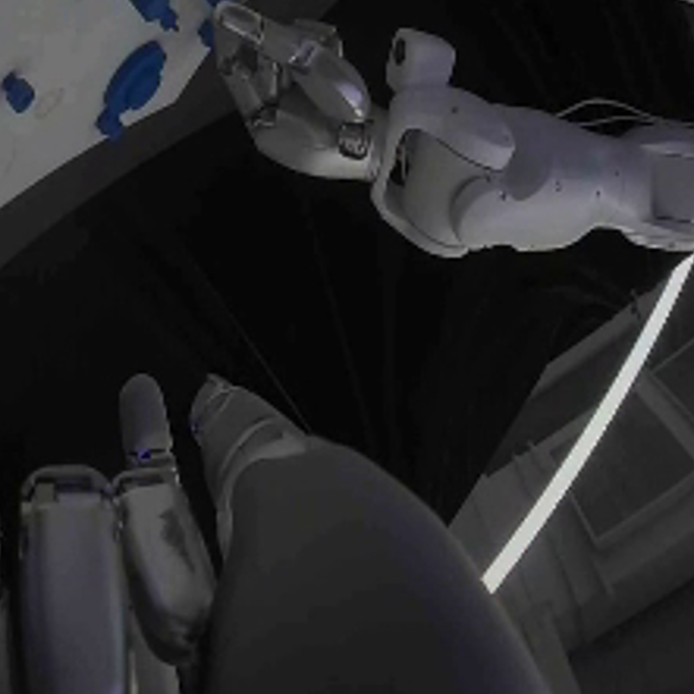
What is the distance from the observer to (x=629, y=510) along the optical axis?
2074 mm

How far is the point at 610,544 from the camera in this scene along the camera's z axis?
2050 mm

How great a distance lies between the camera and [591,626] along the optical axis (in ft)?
6.322

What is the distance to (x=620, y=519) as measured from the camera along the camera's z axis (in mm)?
2084

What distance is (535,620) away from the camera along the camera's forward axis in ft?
6.608
